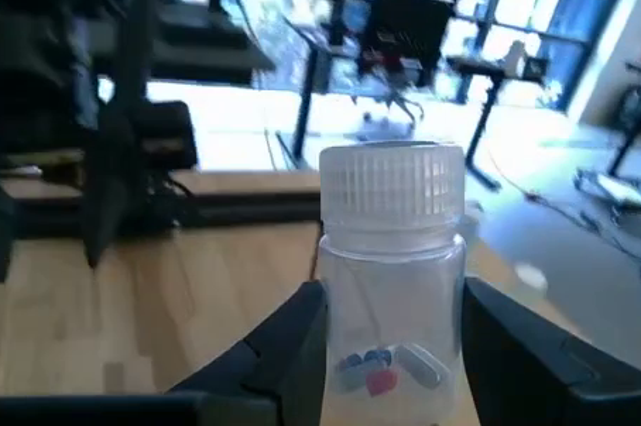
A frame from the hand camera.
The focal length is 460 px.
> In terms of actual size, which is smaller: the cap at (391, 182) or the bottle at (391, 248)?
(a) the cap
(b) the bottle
a
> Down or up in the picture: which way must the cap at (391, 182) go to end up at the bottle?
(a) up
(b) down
b
